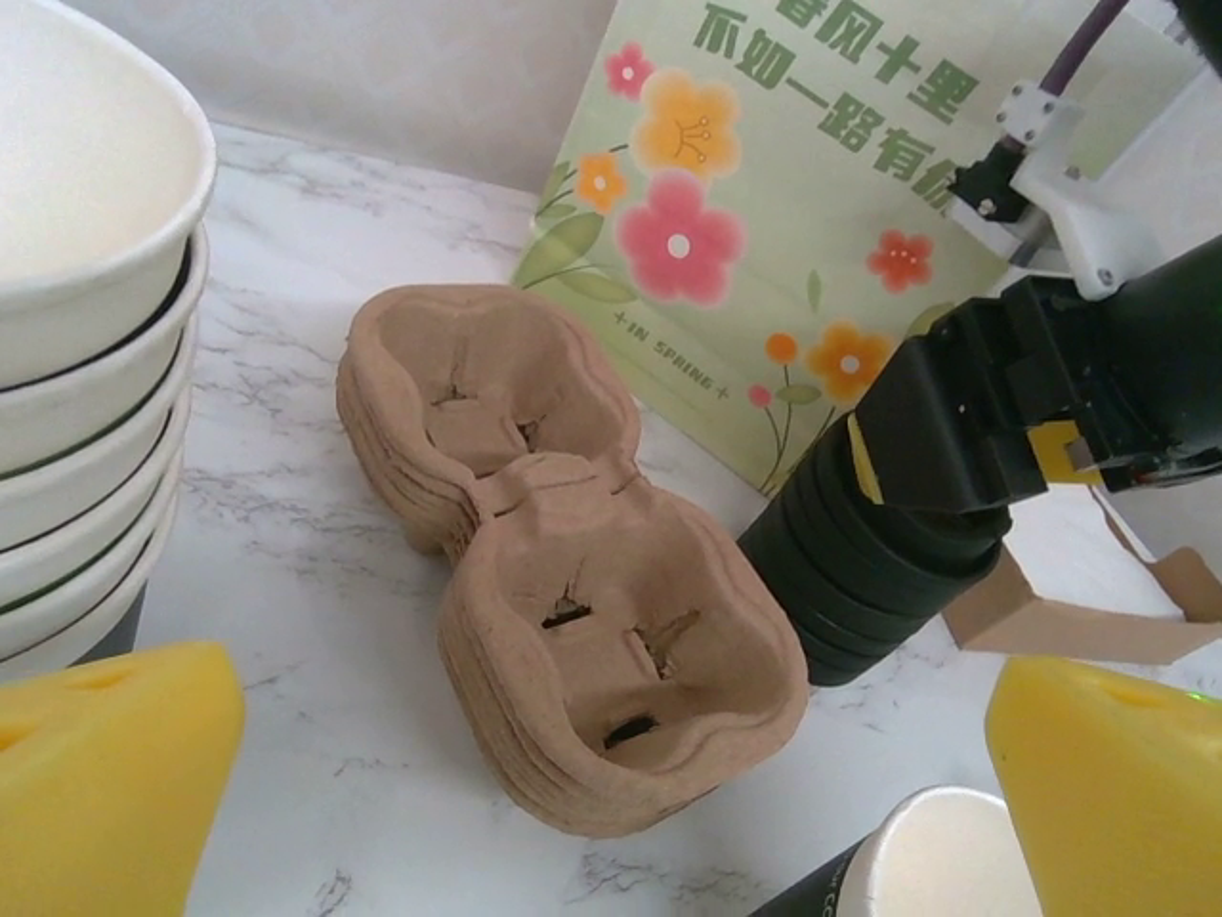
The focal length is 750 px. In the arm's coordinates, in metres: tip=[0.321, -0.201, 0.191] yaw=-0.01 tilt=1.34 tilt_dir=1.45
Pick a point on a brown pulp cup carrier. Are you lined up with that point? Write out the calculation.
Brown pulp cup carrier: at (625, 663)
Where the gripper would land if lowered vertically: below the picture
Gap right in the picture ≈ 0.068 m
Gap up in the picture ≈ 0.096 m
Picture right, in the arm's axes = (cos(yaw), sin(yaw)) = (cos(-0.01), sin(-0.01)) = (1.000, -0.010)
Picture up, in the arm's axes = (-sin(yaw), cos(yaw)) = (0.010, 1.000)
Move = gap right × picture right + gap up × picture up = 0.068 × (1.000, -0.010) + 0.096 × (0.010, 1.000) = (0.069, 0.095) m
Target = tip + move = (0.321, -0.201) + (0.069, 0.095) = (0.390, -0.106) m
Distance to move = √(0.069² + 0.095²) = 0.117 m
Lined up (within 0.02 m)? 0.117 ≥ 0.02, so no
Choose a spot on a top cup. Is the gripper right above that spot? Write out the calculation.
Top cup: at (107, 148)
Where the gripper would land if lowered vertically: below the picture
Gap right in the picture ≈ -0.096 m
Gap up in the picture ≈ 0.079 m
Picture right, in the arm's axes = (cos(yaw), sin(yaw)) = (cos(-0.01), sin(-0.01)) = (1.000, -0.010)
Picture up, in the arm's axes = (-sin(yaw), cos(yaw)) = (0.010, 1.000)
Move = gap right × picture right + gap up × picture up = -0.096 × (1.000, -0.010) + 0.079 × (0.010, 1.000) = (-0.095, 0.080) m
Target = tip + move = (0.321, -0.201) + (-0.095, 0.080) = (0.226, -0.121) m
Distance to move = √((-0.095)² + 0.080²) = 0.124 m
Lined up (within 0.02 m)? 0.124 ≥ 0.02, so no
